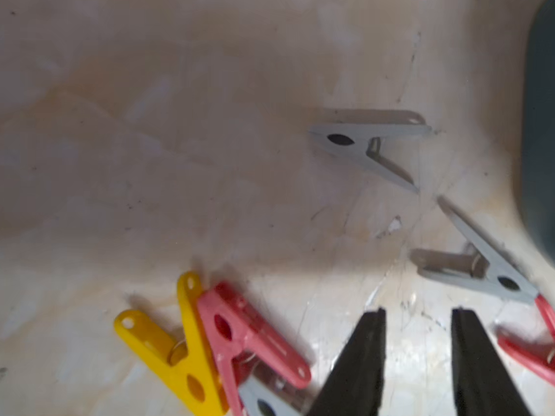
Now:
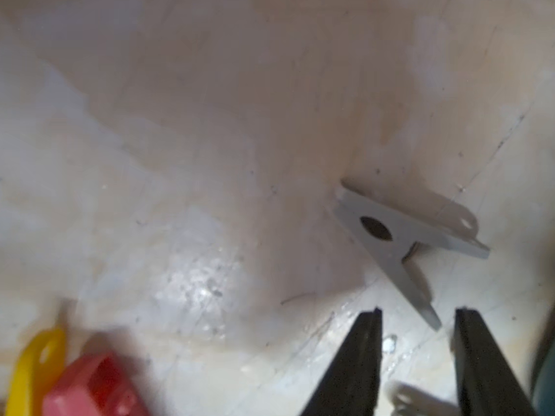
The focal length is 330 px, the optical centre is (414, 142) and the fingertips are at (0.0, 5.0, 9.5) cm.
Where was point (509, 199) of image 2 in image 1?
[438, 91]
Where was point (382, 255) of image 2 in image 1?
[355, 156]
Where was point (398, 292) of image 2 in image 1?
[385, 180]
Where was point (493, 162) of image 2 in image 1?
[413, 72]
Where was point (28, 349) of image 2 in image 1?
[180, 282]
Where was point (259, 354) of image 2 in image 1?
[311, 257]
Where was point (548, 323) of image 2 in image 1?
[515, 168]
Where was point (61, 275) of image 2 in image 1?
[185, 242]
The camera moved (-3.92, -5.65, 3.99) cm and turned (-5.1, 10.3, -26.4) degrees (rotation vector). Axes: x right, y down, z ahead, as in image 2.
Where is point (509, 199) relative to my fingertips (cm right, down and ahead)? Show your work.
In image 1: (438, 91)
Lens distortion: small
Corrected for the turn = (438, 91) rotated by (5.1, -10.3, 26.4) degrees = (408, 64)
Shift in y = 64 - 199 = -135 px
Pixels from centre = 64 - 142 = -78 px
Depth = (focal length * move down - pixels from centre * move ahead) / shift = (330 * (-5.65) - (-78) * 3.99) / (-135) = (-1864.5 - (-311.22)) / (-135) = -1553.28 / (-135) = 11.5 cm
Right of the camera = (x - centre x) * depth / focal length = (509 - 414) * 11.5 / 330 = 3.3 cm
Down from the camera = (y - centre y) * depth / focal length = (199 - 142) * 11.5 / 330 = 2.0 cm
Offset = (right, down, depth) - fingertips = (3.3, 2.0, 11.5) - (0.0, 5.0, 9.5) = (3.3, -3.0, 2.0) cm
Between the fingers? no
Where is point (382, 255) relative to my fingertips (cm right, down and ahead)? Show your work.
In image 1: (355, 156)
Lens distortion: small
Corrected for the turn = (355, 156) rotated by (5.1, -10.3, 26.4) degrees = (300, 84)
Shift in y = 84 - 255 = -171 px
Pixels from centre = 84 - 142 = -58 px
Depth = (focal length * move down - pixels from centre * move ahead) / shift = (330 * (-5.65) - (-58) * 3.99) / (-171) = (-1864.5 - (-231.42)) / (-171) = -1633.08 / (-171) = 9.6 cm
Right of the camera ~ -0.9 cm
Down from the camera ~ 3.1 cm
Offset = (right, down, depth) - fingertips = (-0.9, 3.1, 9.6) - (0.0, 5.0, 9.5) = (-0.9, -1.9, 0.1) cm
Between the fingers? maybe
